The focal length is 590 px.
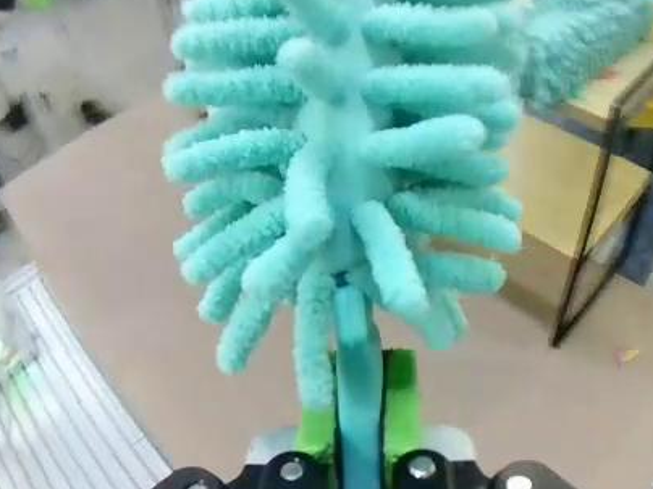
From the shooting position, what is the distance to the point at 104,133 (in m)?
1.171

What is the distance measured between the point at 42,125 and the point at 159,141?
165.8cm

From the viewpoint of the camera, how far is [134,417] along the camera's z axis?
87.1 cm

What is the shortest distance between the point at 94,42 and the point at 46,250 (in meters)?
3.160

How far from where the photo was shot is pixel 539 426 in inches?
24.74

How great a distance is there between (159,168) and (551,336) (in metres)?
0.745

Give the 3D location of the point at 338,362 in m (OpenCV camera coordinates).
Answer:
(0.002, 0.023, 0.114)

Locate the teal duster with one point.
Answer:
(337, 108)

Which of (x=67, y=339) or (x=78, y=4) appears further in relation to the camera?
(x=78, y=4)

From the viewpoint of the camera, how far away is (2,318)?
0.987 metres

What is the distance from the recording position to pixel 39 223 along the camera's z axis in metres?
0.999

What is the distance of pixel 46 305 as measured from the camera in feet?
3.451

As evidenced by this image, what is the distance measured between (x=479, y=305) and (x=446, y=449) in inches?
26.60

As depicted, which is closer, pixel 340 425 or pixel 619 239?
pixel 340 425

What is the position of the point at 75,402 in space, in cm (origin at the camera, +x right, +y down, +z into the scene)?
(-42.4, 26.6, 89.6)

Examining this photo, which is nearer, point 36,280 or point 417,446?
point 417,446

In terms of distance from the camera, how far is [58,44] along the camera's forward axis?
12.069 ft

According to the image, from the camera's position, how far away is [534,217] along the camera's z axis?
2.078ft
